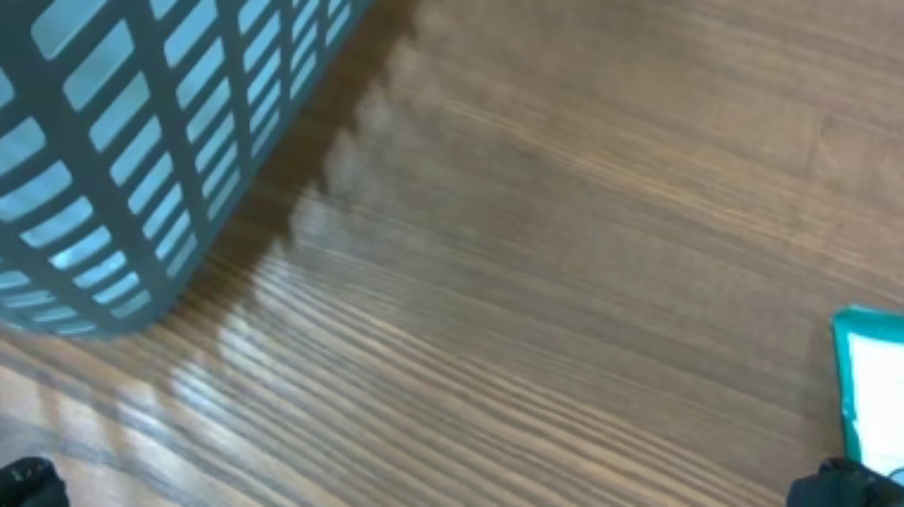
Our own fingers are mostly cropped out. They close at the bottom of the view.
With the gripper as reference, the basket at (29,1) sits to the left.
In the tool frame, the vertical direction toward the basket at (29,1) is up.
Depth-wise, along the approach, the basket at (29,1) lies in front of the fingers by 3.9 in.
